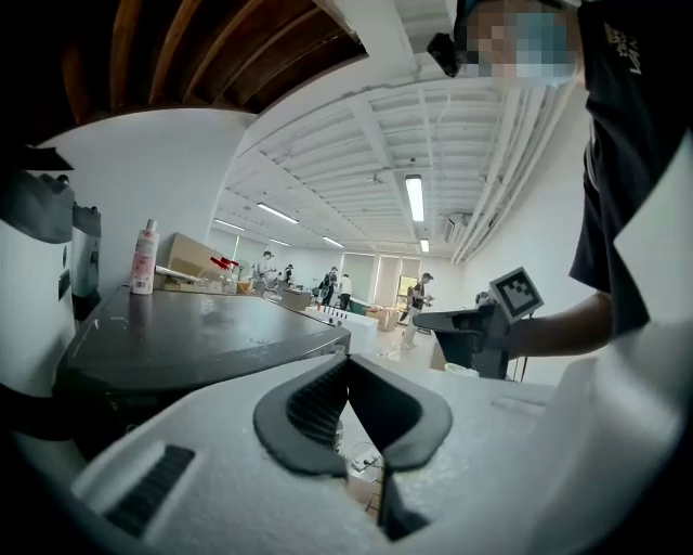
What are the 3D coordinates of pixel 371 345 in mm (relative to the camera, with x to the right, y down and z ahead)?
(500, 1504, 3264)

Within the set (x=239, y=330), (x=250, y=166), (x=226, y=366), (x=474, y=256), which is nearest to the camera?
(x=226, y=366)

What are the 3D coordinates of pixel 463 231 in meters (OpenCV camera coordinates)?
(2.384, -0.874, 2.915)

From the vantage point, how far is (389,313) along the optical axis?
478.4 centimetres

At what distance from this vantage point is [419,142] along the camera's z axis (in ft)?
4.867

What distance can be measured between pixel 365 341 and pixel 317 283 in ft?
9.130

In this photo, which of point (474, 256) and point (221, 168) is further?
point (474, 256)

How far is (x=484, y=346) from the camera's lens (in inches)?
6.79

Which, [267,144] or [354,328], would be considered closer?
[267,144]

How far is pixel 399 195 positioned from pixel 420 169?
674mm

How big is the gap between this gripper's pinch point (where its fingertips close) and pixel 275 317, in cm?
44.2

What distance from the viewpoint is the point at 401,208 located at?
2.794 m

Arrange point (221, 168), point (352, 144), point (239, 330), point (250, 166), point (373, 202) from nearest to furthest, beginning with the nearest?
point (239, 330), point (221, 168), point (352, 144), point (250, 166), point (373, 202)

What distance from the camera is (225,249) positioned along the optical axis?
4.693 m

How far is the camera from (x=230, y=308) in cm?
44.3

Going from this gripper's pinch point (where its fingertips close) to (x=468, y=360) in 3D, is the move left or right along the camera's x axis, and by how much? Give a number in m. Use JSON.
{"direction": "right", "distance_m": 0.183}

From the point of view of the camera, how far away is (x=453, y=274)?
447.8 cm

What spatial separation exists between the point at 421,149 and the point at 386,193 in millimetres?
1169

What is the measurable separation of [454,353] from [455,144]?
7.046 ft

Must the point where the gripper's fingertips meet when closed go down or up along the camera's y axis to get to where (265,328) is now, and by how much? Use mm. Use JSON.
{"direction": "down", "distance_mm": 81}

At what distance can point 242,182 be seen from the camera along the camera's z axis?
2.837 m

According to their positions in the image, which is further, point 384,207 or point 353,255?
point 353,255

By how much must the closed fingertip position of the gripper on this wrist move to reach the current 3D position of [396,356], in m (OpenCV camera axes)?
(0.983, 1.624, 2.951)

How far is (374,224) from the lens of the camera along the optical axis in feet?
14.024

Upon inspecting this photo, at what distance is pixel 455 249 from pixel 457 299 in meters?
1.469

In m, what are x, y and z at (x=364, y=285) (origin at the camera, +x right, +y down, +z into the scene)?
(0.498, 0.362, 4.991)

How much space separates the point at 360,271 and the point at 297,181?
10.278ft
